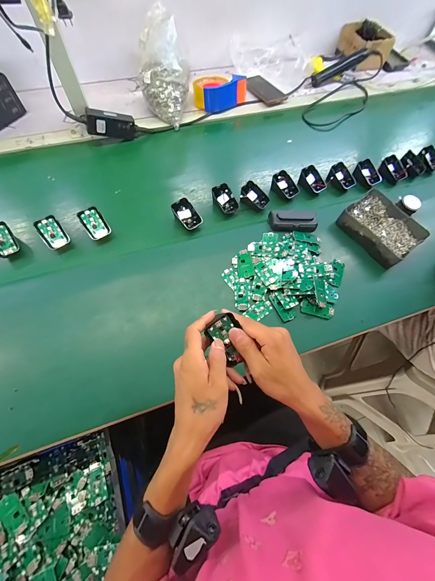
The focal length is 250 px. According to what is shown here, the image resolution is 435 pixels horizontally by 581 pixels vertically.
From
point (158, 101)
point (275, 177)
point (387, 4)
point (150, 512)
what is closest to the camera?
point (150, 512)

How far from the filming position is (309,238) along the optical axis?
561 millimetres

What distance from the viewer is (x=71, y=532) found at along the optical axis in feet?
1.34

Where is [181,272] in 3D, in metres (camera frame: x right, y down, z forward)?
(-0.073, -0.038, 0.514)

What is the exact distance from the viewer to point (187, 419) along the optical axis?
266mm

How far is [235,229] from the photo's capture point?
22.49 inches

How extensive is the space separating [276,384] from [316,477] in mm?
116

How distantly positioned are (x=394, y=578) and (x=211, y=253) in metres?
0.48

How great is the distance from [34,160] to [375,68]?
3.895 ft

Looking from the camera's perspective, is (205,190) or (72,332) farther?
(205,190)

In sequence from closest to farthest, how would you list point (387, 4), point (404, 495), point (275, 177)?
point (404, 495) < point (275, 177) < point (387, 4)

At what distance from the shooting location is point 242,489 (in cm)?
42.9

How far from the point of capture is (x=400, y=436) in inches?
37.21

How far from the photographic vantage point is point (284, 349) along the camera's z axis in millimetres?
300

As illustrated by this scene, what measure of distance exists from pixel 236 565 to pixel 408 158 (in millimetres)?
902

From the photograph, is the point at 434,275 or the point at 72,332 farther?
the point at 434,275

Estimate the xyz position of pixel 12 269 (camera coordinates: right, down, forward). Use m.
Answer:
(-0.419, -0.043, 0.513)

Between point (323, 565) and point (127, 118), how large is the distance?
87.4 centimetres

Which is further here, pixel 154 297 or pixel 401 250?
pixel 401 250

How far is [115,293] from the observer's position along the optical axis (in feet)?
1.58

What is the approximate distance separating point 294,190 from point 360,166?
0.651ft

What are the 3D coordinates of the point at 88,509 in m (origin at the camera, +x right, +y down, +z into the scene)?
(-0.219, 0.372, 0.426)

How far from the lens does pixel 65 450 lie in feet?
1.54
